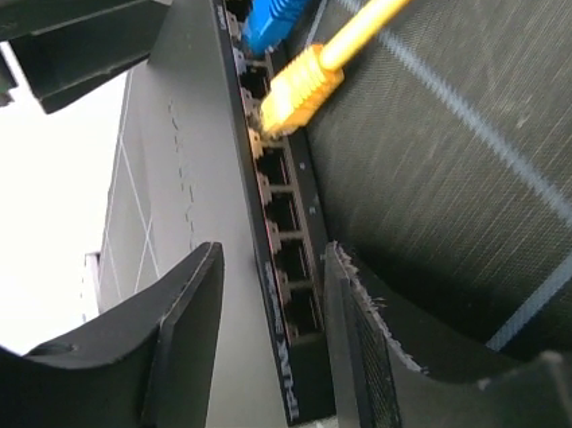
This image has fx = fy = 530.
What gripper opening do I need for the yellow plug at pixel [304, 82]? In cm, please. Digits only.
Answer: 1.5
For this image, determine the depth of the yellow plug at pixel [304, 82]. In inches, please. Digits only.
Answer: 5.6
